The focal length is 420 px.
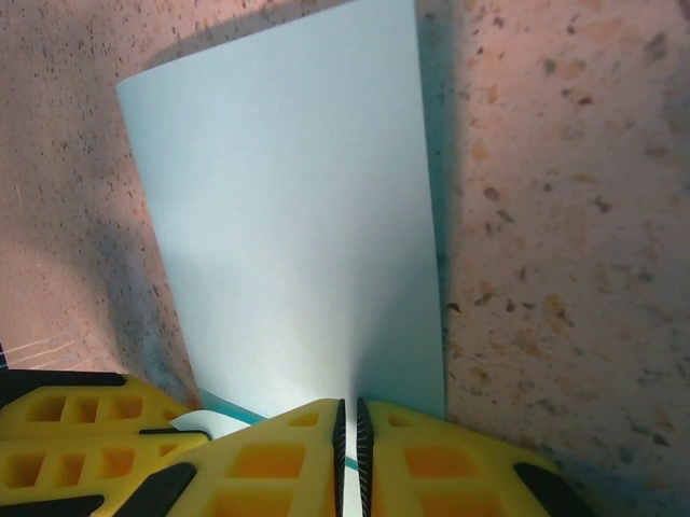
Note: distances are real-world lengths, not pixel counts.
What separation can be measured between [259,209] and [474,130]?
2.11 inches

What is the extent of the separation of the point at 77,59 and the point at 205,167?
0.10m

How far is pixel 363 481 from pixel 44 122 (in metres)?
0.22

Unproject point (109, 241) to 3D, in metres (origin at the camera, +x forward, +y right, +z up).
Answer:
(0.180, -0.102, 0.009)

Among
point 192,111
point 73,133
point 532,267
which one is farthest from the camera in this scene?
point 73,133

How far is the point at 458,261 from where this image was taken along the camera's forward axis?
69mm

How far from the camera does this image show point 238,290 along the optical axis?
11.4 cm

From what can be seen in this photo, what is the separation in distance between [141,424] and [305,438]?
96mm

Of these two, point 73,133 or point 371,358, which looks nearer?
point 371,358

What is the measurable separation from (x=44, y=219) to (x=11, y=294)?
211 mm

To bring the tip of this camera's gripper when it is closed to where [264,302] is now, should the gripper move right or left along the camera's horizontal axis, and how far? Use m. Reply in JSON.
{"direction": "left", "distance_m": 0.022}

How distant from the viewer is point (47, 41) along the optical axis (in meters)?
0.17

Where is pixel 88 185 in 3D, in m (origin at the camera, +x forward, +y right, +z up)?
(0.180, -0.111, 0.033)

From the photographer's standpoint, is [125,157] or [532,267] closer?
[532,267]

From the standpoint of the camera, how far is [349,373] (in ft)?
0.30

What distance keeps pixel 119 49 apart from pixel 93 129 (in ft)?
0.14

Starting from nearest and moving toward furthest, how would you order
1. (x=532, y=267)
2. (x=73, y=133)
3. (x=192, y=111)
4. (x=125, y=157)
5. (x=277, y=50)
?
(x=532, y=267)
(x=277, y=50)
(x=192, y=111)
(x=125, y=157)
(x=73, y=133)

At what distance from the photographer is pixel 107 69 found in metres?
0.14

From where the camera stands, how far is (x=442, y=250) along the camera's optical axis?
7.1 centimetres

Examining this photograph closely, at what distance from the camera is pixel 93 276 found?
20.6 centimetres

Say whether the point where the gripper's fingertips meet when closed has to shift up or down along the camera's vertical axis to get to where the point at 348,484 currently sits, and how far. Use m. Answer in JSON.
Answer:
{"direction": "down", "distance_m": 0.020}

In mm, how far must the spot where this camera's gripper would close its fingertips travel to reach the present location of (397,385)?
16

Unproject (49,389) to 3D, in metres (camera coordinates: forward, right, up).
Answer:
(0.140, -0.100, -0.043)

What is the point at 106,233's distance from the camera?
17.9 centimetres

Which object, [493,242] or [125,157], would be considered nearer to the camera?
[493,242]

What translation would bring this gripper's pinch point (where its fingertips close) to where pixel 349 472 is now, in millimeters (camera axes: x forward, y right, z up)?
(8, -1, -16)

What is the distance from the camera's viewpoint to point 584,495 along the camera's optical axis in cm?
6.4
